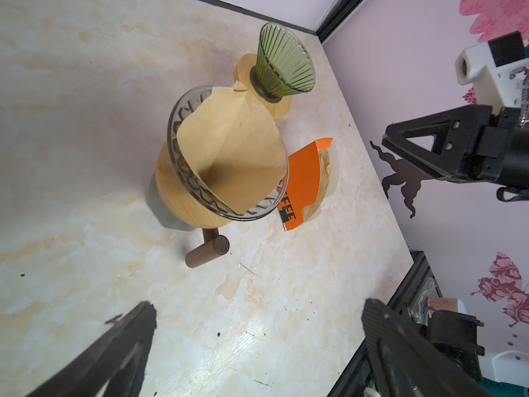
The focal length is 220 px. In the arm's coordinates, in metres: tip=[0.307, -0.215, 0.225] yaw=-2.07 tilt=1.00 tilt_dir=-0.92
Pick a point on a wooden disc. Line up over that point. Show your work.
Wooden disc: at (182, 204)
Spot straight below the gripper: (157, 302)
Error right in the image ≈ -0.011 m, after correcting for the viewing angle (in raw pixels, the point is right of the landing spot)
Error up in the image ≈ 0.077 m
Image right, in the arm's axes = (cos(yaw), sin(yaw)) = (cos(-2.07), sin(-2.07)) = (-0.479, -0.878)
Image up, in the arm's axes = (-sin(yaw), cos(yaw)) = (0.878, -0.479)
Move = error right * image right + error up * image up = -0.011 * (-0.479, -0.878) + 0.077 * (0.878, -0.479) = (0.073, -0.027) m
Goal = tip + move = (0.307, -0.215) + (0.073, -0.027) = (0.380, -0.242) m
Length of the move = sqrt(0.073^2 + (-0.027)^2) = 0.078 m
Lined up to begin with (within 0.02 m)? 0.078 >= 0.02, so no
